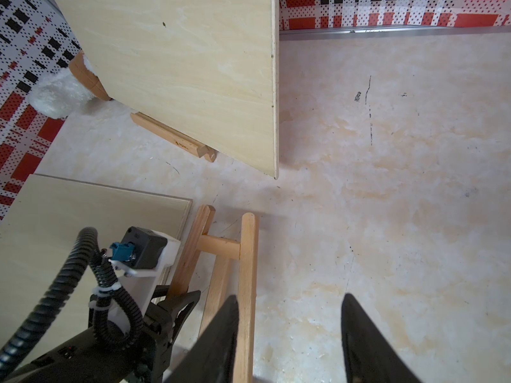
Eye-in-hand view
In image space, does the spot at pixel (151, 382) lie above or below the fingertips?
Below.
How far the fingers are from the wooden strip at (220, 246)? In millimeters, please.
234 millimeters.
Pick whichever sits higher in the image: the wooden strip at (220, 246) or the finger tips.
The wooden strip at (220, 246).
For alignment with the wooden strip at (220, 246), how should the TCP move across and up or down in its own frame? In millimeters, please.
95 millimeters left; 119 millimeters down.
